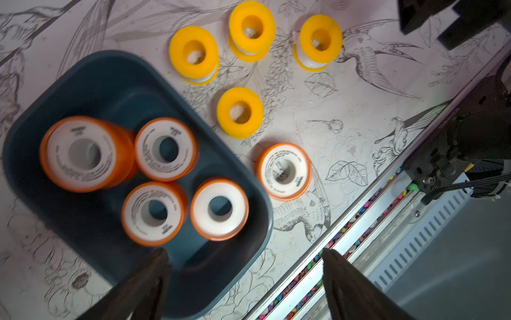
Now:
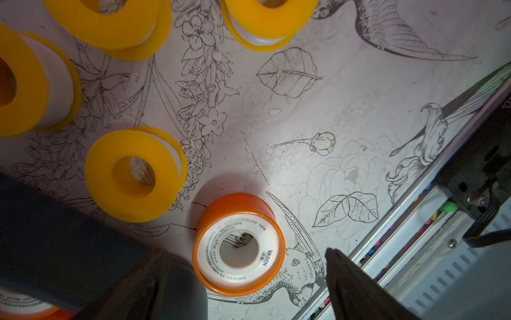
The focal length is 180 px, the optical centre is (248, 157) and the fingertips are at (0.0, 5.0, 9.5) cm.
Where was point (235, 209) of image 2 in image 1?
[286, 144]
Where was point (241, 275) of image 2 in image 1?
[282, 189]
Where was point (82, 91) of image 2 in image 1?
[219, 70]
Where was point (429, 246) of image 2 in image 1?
[402, 213]
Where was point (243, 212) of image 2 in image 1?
[291, 145]
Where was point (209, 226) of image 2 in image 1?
[272, 149]
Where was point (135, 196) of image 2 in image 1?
[236, 123]
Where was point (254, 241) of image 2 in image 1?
[293, 171]
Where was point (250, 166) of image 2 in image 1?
[294, 129]
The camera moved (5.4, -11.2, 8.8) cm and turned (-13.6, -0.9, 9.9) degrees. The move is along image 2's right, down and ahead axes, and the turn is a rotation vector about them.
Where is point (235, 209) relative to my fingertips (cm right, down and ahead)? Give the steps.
Match in image 1: (286, 144)
Lens distortion: small
Without the rotation = (286, 144) rotated by (13.6, 0.9, -9.9) degrees = (284, 92)
Disparity in y = 92 - 209 = -117 px
Pixels from centre = 92 - 157 = -65 px
Depth = (focal length · move down - pixels from centre · move ahead) / disparity = (180 · (-11.2) - (-65) · 8.8) / (-117) = (-2016 - (-572)) / (-117) = -1444 / (-117) = 12.3 cm
Right of the camera ≈ -0.9 cm
Down from the camera ≈ 3.4 cm
From the fingertips = (right, down, depth) - fingertips = (-0.9, 3.4, 12.3) - (0.0, 5.0, 9.5) = (-0.9, -1.6, 2.8) cm
Would the fingertips close on that exact spot? no
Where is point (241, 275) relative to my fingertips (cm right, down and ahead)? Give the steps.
Match in image 1: (282, 189)
Lens distortion: small
Without the rotation = (282, 189) rotated by (13.6, 0.9, -9.9) degrees = (286, 140)
Disparity in y = 140 - 275 = -135 px
Pixels from centre = 140 - 157 = -17 px
Depth = (focal length · move down - pixels from centre · move ahead) / disparity = (180 · (-11.2) - (-17) · 8.8) / (-135) = (-2016 - (-149.6)) / (-135) = -1866.4 / (-135) = 13.8 cm
Right of the camera ≈ -0.5 cm
Down from the camera ≈ 8.5 cm
From the fingertips = (right, down, depth) - fingertips = (-0.5, 8.5, 13.8) - (0.0, 5.0, 9.5) = (-0.5, 3.5, 4.3) cm
Would the fingertips close on that exact spot? no
